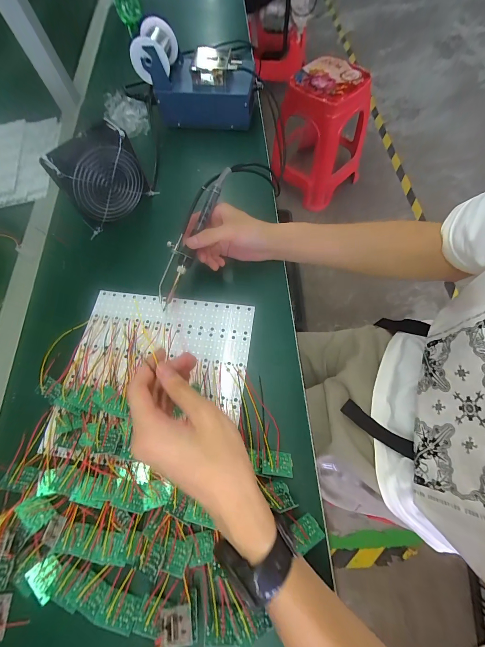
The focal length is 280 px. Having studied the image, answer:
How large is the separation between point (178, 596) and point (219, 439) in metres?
0.201

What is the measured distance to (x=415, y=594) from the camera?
0.817m

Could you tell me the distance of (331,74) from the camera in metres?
1.167

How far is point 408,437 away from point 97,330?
0.469 metres

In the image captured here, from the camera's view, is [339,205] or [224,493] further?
[339,205]

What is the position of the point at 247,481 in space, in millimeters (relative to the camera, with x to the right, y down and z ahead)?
(3, 119, 211)

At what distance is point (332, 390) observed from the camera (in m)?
0.458

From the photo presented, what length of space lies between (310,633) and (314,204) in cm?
154.9

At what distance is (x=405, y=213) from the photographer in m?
1.450

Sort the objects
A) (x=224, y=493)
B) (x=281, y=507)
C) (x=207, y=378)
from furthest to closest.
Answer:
(x=207, y=378)
(x=281, y=507)
(x=224, y=493)

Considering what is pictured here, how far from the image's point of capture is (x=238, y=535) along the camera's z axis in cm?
19.9

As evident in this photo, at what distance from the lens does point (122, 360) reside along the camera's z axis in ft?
1.257

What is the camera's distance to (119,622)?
266 mm

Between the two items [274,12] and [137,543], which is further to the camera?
[274,12]

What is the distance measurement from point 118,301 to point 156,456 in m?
0.282

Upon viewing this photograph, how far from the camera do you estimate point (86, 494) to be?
0.309 meters

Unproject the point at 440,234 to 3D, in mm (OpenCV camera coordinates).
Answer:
(268, -120, 377)

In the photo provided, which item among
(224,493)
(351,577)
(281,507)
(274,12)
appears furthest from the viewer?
(274,12)

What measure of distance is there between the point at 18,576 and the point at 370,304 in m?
1.283

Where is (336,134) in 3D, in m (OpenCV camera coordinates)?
(0.412, -0.827, 1.223)

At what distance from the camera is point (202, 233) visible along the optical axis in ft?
1.211

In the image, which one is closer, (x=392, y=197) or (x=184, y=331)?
(x=184, y=331)

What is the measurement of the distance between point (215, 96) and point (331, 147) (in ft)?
3.071
